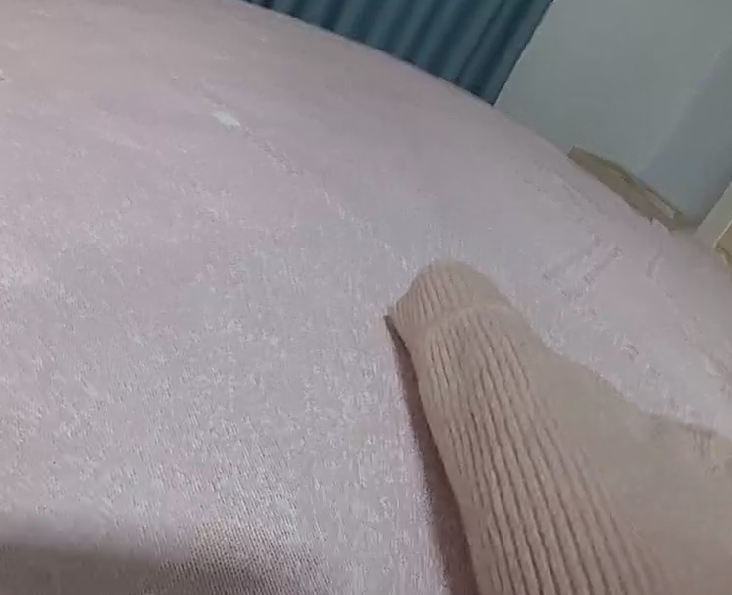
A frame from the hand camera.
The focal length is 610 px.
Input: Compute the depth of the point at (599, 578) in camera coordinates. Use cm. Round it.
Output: around 16cm
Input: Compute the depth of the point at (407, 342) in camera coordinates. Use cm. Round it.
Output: around 29cm
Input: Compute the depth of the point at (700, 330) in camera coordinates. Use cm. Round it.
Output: around 73cm
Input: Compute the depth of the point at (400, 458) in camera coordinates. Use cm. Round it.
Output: around 23cm
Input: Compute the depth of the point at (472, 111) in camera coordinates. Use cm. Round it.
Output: around 127cm
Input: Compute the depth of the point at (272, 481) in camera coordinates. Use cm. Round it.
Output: around 19cm
